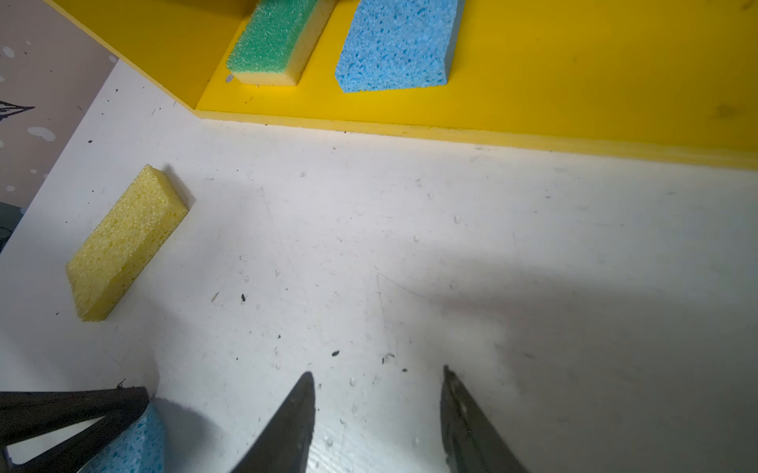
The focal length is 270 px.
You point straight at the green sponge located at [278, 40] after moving 7.5 cm left and 12.0 cm up.
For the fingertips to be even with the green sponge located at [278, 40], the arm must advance 19.2 cm.
